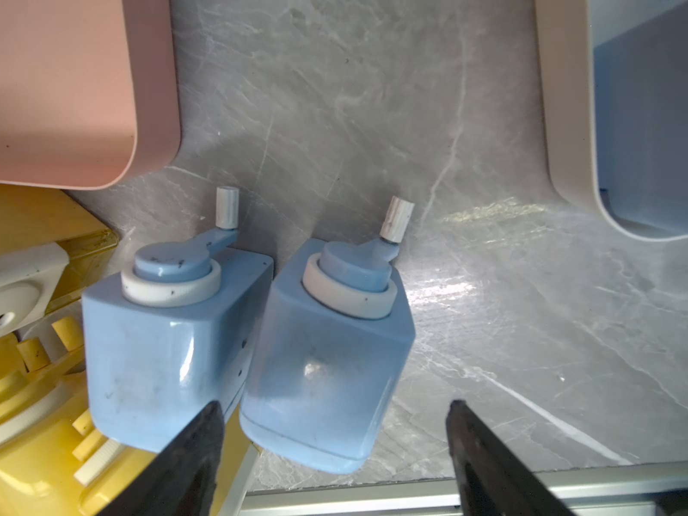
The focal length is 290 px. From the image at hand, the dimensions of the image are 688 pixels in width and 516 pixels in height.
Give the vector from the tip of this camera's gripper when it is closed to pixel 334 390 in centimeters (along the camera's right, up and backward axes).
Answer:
(-0.1, 0.7, -0.3)

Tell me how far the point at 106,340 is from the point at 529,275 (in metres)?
0.199

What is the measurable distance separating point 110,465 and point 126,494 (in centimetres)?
9.2

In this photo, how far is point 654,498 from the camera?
20.3 centimetres

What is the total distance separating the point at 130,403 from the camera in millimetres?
109

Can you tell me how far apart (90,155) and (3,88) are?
6.0cm

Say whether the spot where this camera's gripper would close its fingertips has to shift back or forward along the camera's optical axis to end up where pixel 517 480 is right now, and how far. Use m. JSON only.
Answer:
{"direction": "back", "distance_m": 0.031}

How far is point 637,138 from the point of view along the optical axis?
0.091 metres

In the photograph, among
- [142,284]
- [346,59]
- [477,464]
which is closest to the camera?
[477,464]

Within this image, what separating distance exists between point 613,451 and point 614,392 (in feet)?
0.135

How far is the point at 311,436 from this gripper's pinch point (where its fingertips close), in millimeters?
17

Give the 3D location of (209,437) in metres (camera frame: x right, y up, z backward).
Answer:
(-0.040, -0.049, -0.085)

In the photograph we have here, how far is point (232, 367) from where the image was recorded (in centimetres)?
12.5

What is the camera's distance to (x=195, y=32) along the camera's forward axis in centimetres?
14.4

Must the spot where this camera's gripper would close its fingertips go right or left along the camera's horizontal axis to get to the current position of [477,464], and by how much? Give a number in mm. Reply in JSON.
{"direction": "right", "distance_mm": 37}

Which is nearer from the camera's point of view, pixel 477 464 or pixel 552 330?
pixel 477 464

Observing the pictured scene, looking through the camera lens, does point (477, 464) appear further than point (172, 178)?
No

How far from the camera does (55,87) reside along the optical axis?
158mm

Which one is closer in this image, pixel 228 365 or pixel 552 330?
pixel 228 365

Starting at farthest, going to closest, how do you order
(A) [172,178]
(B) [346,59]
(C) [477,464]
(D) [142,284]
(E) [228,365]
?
(A) [172,178], (B) [346,59], (E) [228,365], (D) [142,284], (C) [477,464]

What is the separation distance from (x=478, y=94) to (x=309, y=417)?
0.503 feet

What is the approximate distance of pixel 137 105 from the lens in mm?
117

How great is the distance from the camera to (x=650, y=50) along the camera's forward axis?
8.2 cm

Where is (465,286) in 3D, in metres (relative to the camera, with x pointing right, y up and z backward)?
(0.069, -0.015, -0.168)

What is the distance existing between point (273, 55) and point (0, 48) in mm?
159

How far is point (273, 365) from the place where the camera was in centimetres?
10.0

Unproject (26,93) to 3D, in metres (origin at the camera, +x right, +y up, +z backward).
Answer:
(-0.185, 0.089, -0.160)
